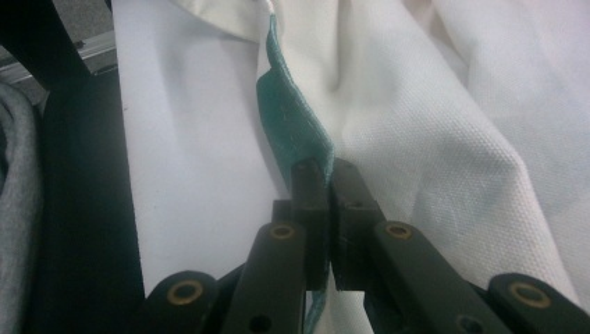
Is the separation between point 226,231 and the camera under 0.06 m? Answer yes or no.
No
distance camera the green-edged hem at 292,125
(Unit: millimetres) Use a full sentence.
Relative to the camera, the green-edged hem at 292,125 sits at a depth of 117 mm.
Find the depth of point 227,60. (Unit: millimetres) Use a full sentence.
From the viewpoint of this photo, point 227,60 is 180 mm away.
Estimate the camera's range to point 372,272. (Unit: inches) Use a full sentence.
The camera sees point 372,272 at a depth of 2.9 in.
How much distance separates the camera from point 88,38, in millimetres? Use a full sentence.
From the lens, point 88,38 is about 1093 mm away.
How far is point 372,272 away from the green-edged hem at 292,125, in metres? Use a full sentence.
distance from point 372,272 to the green-edged hem at 292,125 is roughly 0.064 m
